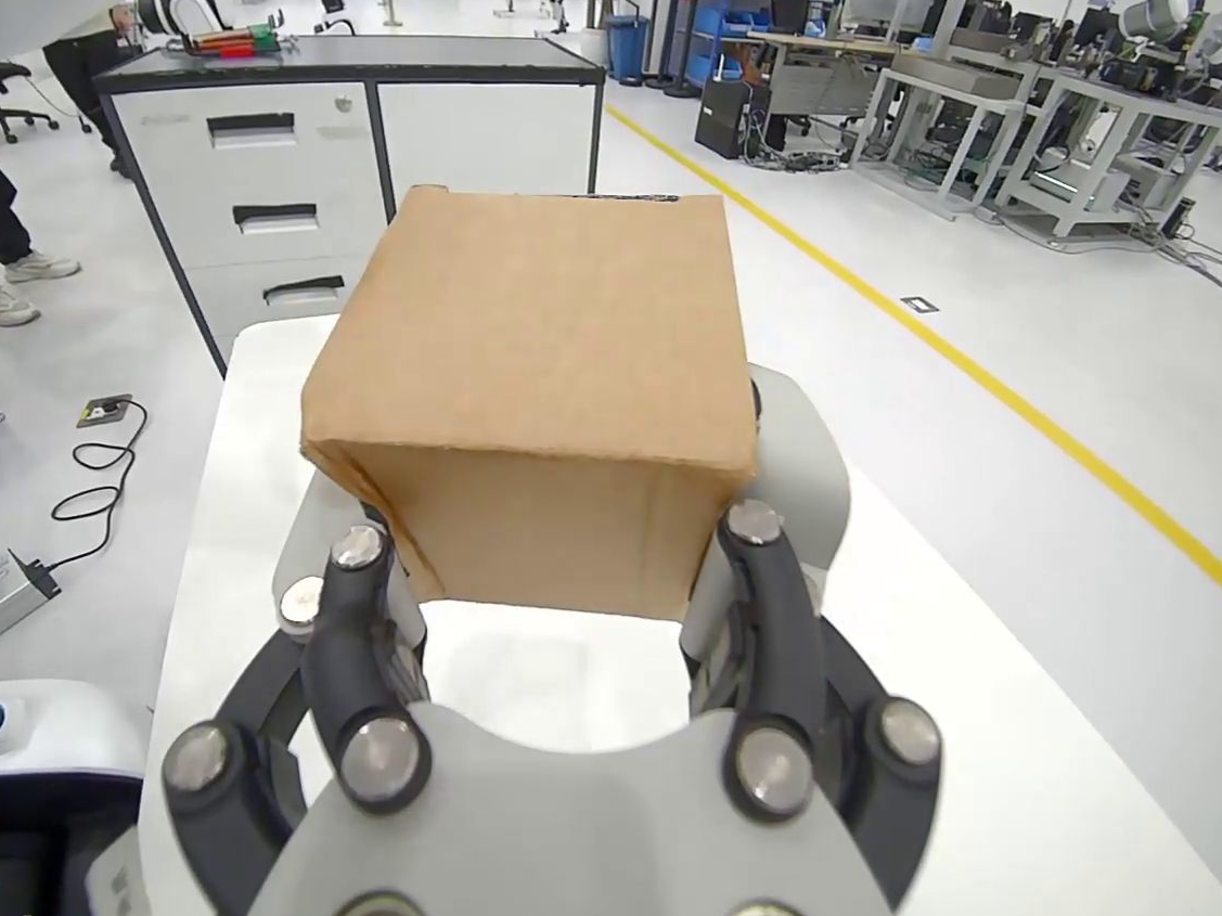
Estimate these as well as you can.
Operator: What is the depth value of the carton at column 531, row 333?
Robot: 10 cm from the camera.
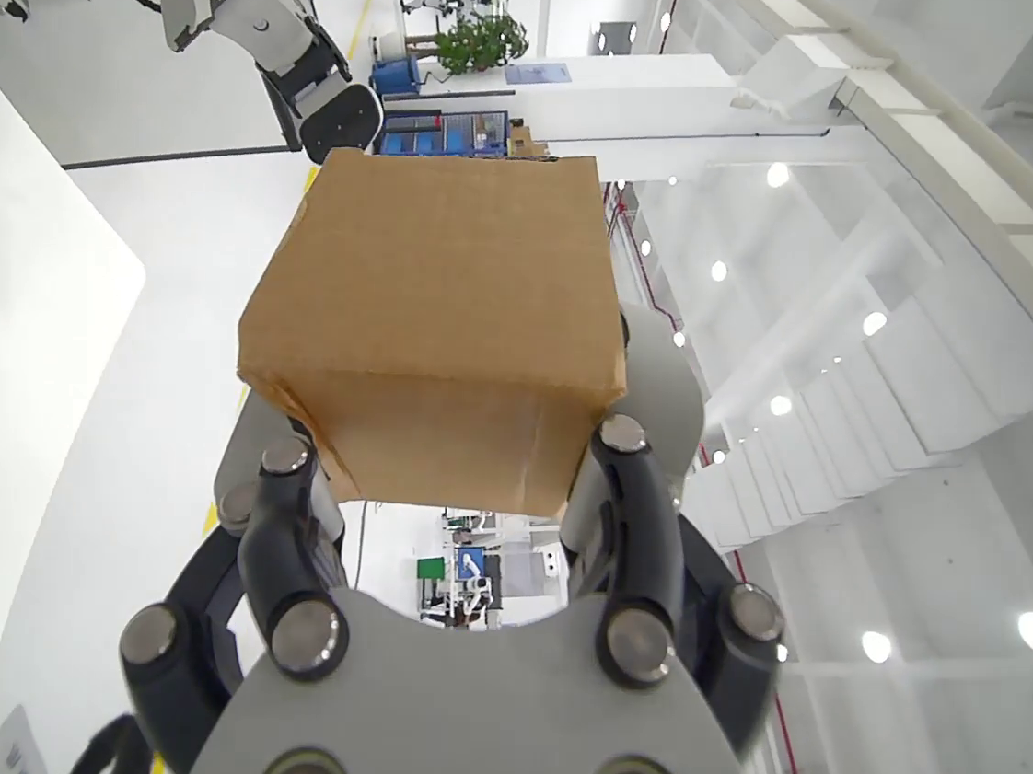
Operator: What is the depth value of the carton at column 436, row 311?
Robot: 9 cm from the camera.
